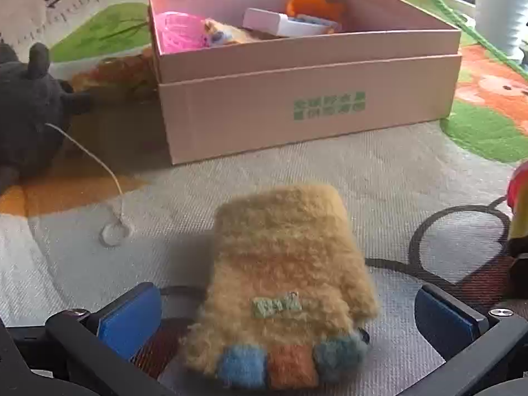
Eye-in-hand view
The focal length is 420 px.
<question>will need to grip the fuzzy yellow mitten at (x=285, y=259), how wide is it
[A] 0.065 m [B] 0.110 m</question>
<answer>A</answer>
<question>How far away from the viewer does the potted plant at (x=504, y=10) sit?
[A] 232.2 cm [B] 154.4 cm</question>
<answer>B</answer>
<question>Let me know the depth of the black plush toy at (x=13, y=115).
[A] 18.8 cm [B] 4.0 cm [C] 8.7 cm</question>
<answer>A</answer>
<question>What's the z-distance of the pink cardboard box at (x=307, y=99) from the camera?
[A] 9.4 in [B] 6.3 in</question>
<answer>A</answer>
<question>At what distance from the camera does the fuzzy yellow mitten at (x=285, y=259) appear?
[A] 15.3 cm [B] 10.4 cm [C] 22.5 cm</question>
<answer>A</answer>
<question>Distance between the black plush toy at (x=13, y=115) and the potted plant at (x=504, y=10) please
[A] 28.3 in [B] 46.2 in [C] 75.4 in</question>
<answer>C</answer>
